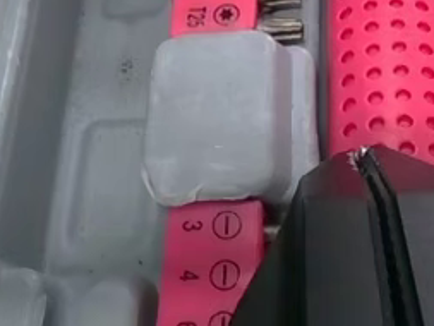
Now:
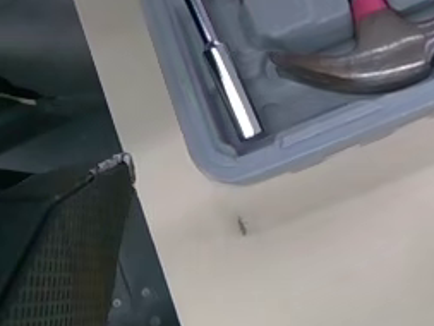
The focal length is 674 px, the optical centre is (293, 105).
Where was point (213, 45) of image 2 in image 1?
out of view
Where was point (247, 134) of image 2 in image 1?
out of view
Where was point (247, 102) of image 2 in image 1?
out of view
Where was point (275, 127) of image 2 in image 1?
out of view
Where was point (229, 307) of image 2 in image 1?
out of view
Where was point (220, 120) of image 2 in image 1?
out of view
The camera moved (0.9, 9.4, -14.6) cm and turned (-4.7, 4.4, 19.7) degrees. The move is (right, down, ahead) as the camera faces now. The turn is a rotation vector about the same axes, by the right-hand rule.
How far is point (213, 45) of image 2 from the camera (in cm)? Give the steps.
In image 1: out of view, so can't triangulate
Depth by eye ≈ 23.3 cm
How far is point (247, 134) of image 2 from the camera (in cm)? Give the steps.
In image 1: out of view, so can't triangulate
Depth by eye ≈ 22.5 cm
